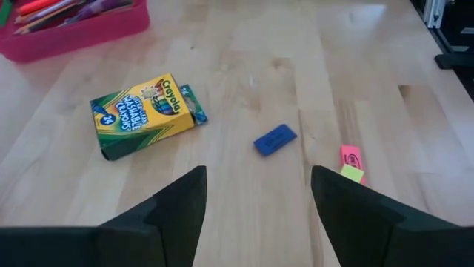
If the small blue eraser at column 278, row 137 were moved slightly rightward in the frame, would it get farther from the pink eraser at column 351, row 158 in the image?
Answer:
no
For someone standing across from the camera and looking straight back at it, is the pink eraser at column 351, row 158 to the right or left of the small blue eraser at column 278, row 137?
Answer:
left
